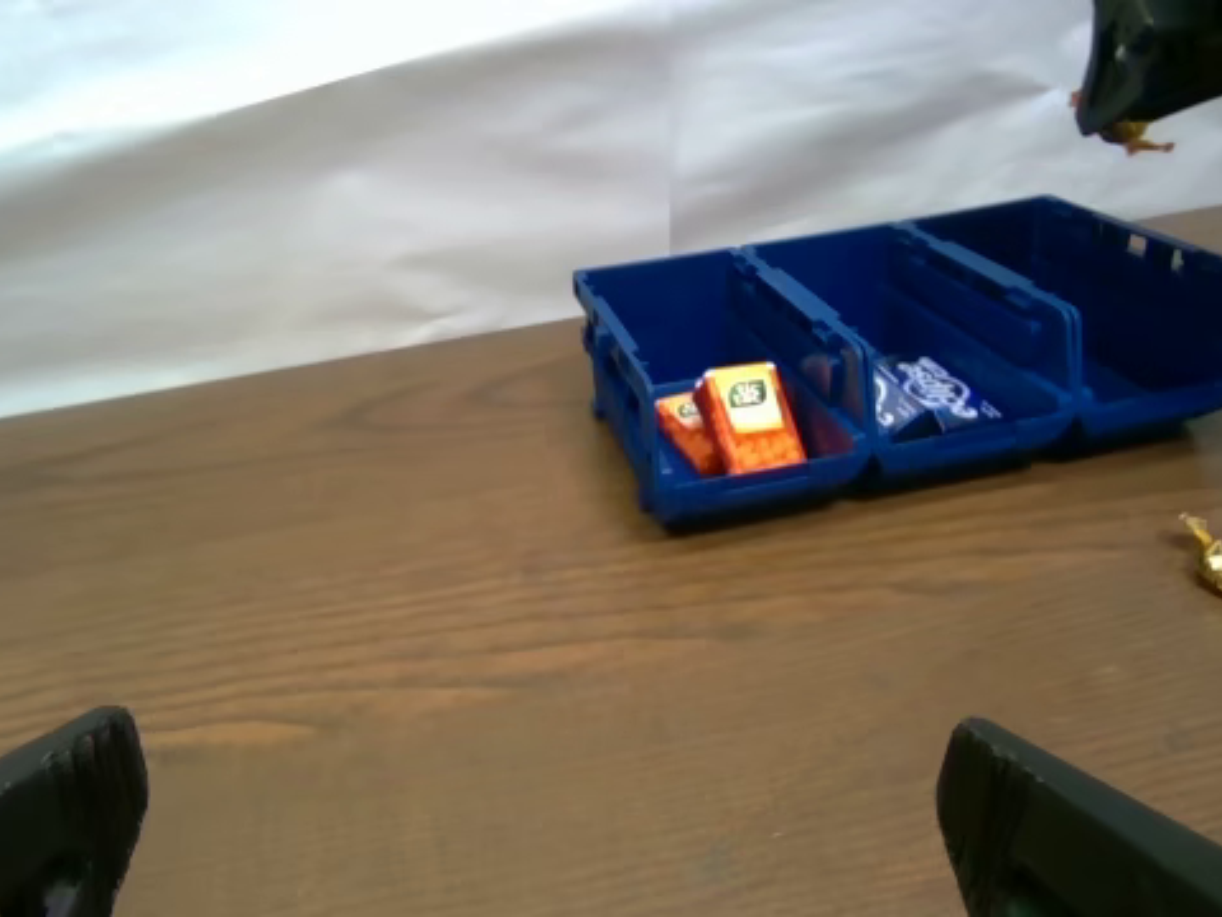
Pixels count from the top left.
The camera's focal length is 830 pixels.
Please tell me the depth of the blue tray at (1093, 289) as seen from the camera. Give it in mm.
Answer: 464 mm or so.
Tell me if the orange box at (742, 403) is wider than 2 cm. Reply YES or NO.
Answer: YES
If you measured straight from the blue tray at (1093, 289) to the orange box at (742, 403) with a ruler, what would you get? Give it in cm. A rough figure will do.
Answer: 24 cm
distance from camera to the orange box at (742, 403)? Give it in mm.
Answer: Approximately 395 mm.
